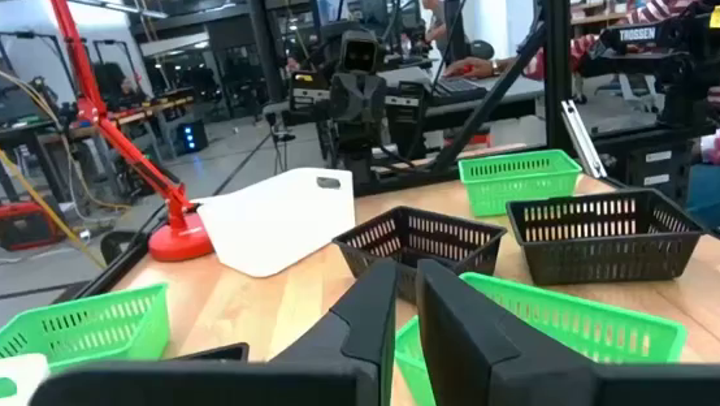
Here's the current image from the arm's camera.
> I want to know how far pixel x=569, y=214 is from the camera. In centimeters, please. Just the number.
47
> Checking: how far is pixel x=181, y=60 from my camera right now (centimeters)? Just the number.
395
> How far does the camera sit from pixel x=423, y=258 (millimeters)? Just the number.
509
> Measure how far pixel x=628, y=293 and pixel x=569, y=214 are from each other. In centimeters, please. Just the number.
12
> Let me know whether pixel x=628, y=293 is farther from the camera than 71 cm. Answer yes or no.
No.
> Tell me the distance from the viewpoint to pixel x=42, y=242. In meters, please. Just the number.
3.48
